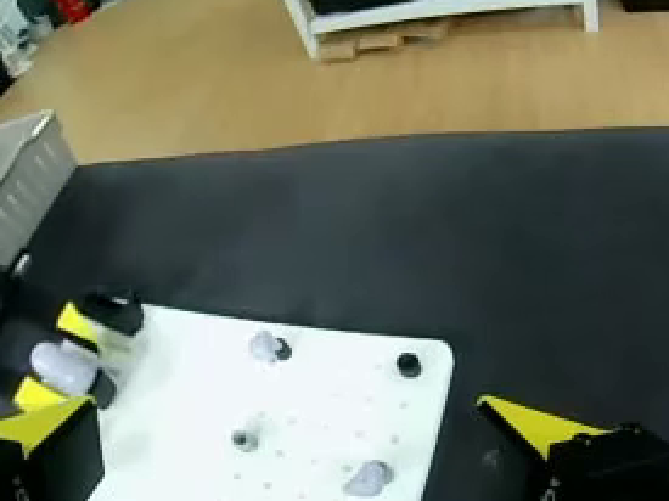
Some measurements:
Q1. the depth at the spot at 54,6 in m?
A1. 4.32 metres

Q2. What distance is the spot at 147,10 from the camera at in m?
A2. 3.46 metres

Q3. how far is it the spot at 388,412 to the spot at 307,392
Answer in m.
A3. 0.05 metres

Q4. Of the spot at 27,110 and the spot at 628,300, which lies nearer to the camera?
A4. the spot at 628,300

